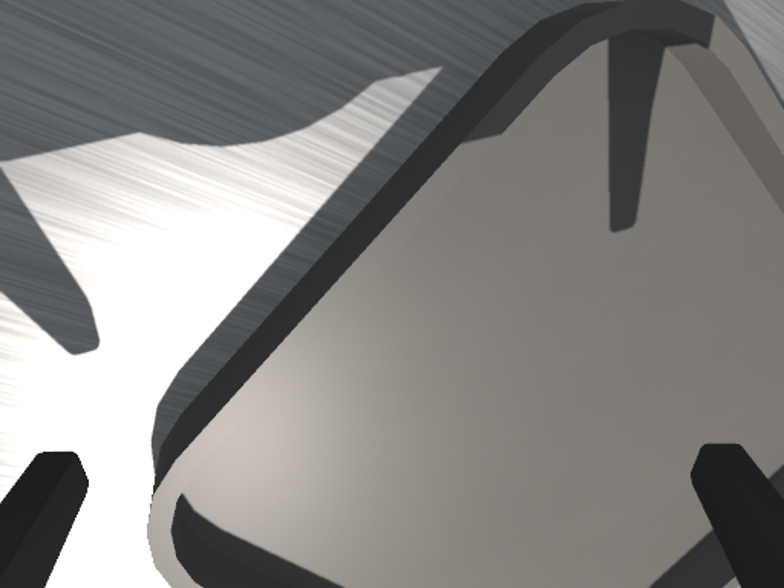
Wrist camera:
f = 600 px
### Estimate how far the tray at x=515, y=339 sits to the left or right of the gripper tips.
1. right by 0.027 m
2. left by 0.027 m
1.

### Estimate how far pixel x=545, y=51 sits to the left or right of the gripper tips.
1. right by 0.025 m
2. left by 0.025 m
1.

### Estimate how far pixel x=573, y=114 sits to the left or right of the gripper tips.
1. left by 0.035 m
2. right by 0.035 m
2.

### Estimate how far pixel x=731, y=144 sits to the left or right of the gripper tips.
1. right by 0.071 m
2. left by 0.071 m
1.

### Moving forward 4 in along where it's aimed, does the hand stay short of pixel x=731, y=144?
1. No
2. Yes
1.

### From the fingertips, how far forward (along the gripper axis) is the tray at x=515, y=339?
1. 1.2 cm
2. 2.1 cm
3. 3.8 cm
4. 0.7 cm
3.

